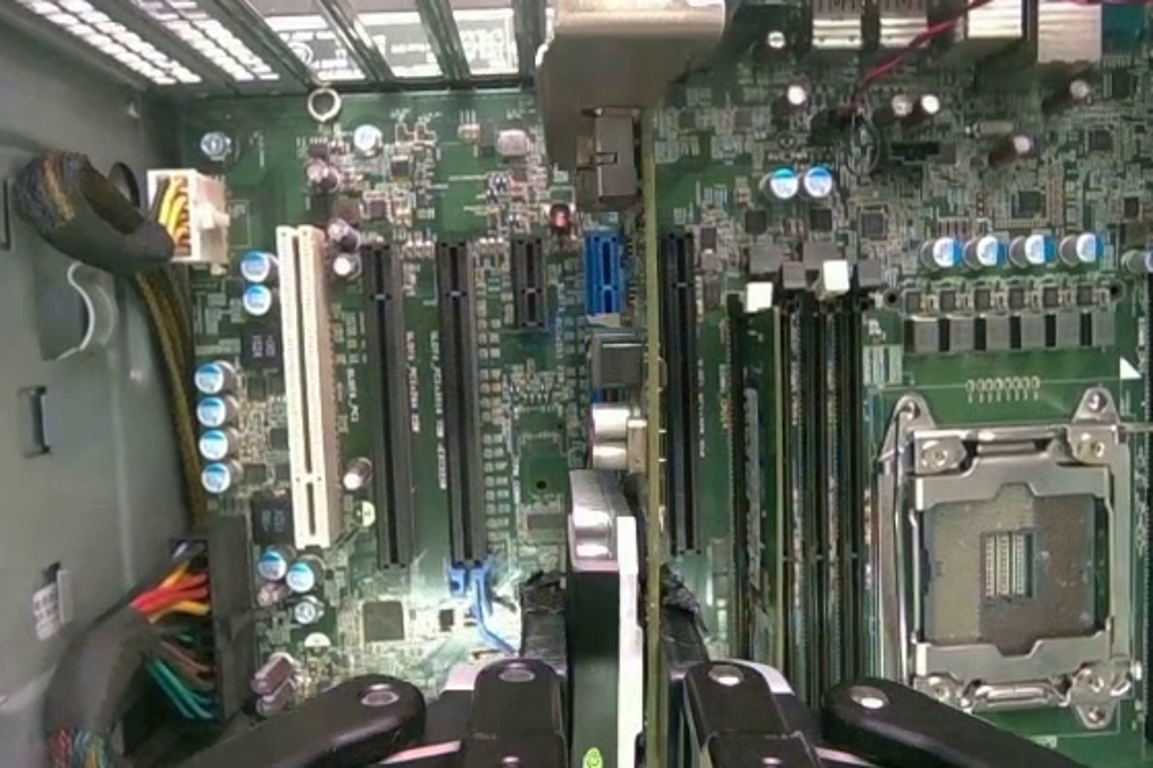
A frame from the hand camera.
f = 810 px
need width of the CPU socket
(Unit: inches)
3.1
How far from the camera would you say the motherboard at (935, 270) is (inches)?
9.1
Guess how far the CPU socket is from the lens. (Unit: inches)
9.2
